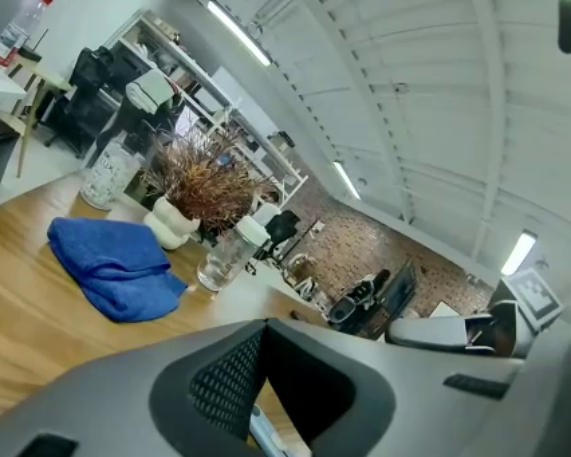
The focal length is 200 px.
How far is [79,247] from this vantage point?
145 millimetres

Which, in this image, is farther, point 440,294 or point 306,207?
point 306,207

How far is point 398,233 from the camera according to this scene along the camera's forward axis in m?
4.107

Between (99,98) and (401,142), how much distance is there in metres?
3.851

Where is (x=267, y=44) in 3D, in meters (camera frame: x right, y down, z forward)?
(-0.204, -2.849, 2.475)

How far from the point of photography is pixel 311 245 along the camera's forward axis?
493.5 centimetres

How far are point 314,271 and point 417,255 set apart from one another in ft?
7.137

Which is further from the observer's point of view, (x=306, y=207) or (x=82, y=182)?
(x=306, y=207)

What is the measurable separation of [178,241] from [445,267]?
4.340m

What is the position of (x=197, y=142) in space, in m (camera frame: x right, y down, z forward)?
(-0.155, -0.155, 0.324)

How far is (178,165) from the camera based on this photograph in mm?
308

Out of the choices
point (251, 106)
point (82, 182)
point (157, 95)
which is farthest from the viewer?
point (251, 106)

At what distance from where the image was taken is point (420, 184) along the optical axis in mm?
3054

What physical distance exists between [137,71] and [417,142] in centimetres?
387.9

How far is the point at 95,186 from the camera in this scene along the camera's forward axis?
249 millimetres

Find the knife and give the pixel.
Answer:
[276, 450]

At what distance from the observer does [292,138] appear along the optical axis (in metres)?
3.997

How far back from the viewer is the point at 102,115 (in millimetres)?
1575
